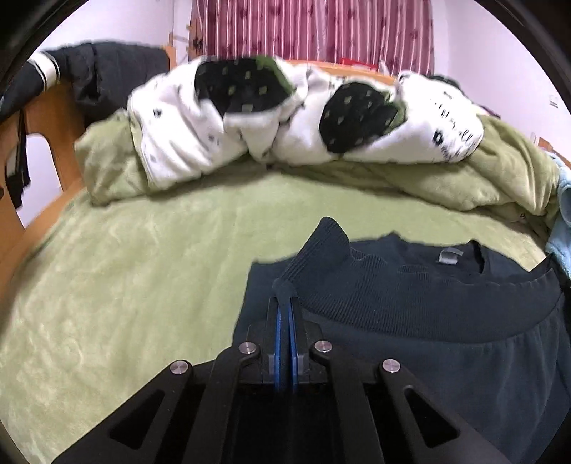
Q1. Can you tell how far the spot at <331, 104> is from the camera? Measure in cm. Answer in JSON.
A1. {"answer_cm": 29.6}

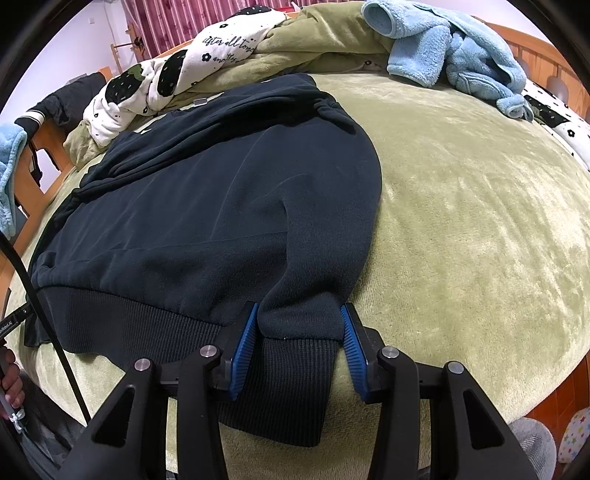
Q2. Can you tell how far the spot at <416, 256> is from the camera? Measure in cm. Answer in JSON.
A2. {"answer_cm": 12.4}

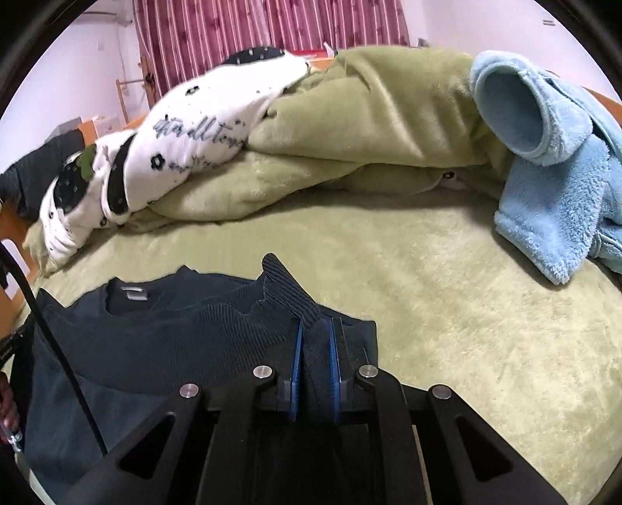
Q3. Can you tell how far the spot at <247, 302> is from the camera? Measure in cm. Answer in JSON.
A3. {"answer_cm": 19.8}

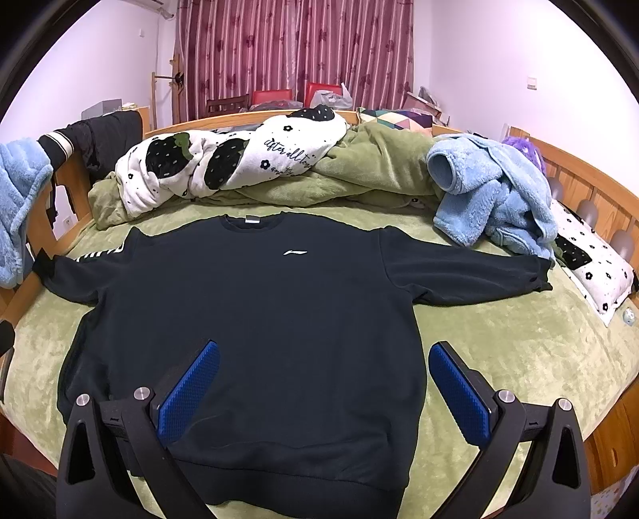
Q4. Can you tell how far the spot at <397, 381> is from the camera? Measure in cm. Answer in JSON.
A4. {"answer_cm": 27.1}

